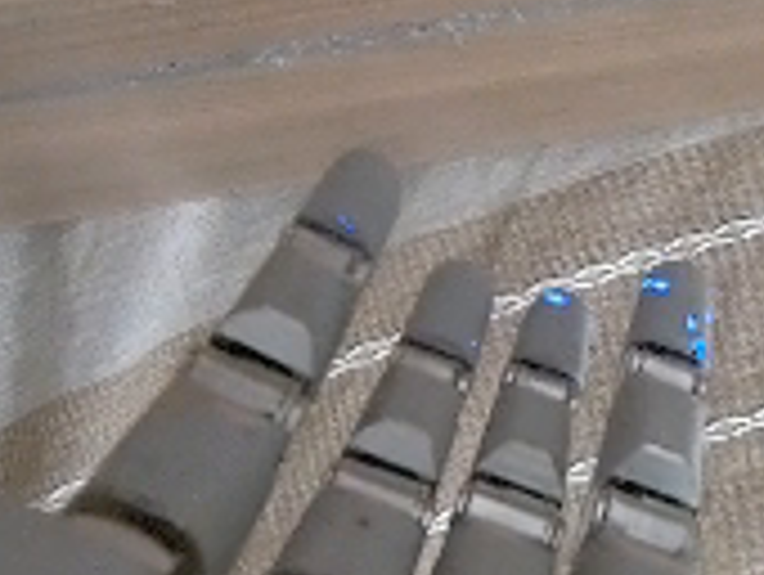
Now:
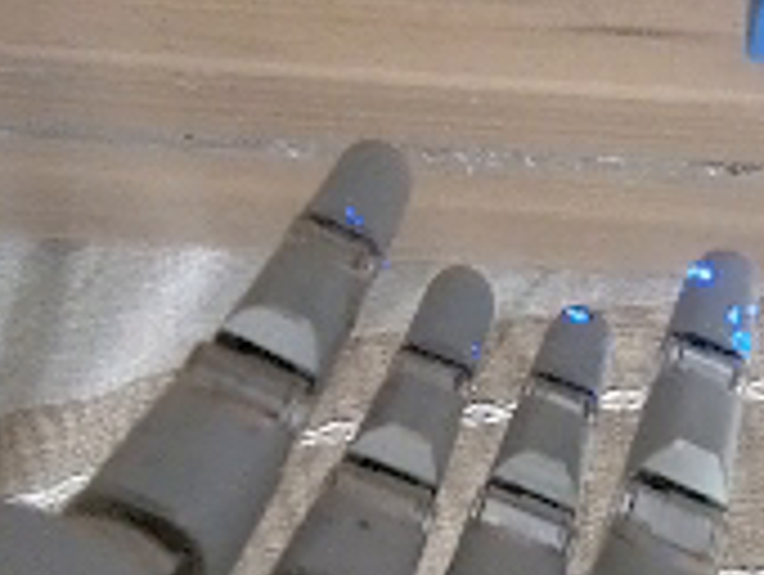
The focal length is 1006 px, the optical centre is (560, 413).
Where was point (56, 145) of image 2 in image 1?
[37, 108]
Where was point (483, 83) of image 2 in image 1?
out of view
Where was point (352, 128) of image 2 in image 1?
[336, 17]
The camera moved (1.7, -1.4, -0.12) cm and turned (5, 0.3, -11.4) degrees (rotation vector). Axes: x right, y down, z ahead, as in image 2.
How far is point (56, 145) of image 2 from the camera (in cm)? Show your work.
Same point in image 1: (37, 108)
Lens distortion: small, but non-square pixels can throw off triangulation
Estimated depth: about 37.5 cm
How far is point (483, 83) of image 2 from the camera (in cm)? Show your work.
Same point in image 1: out of view, so can't triangulate
Estimated depth: about 27.4 cm
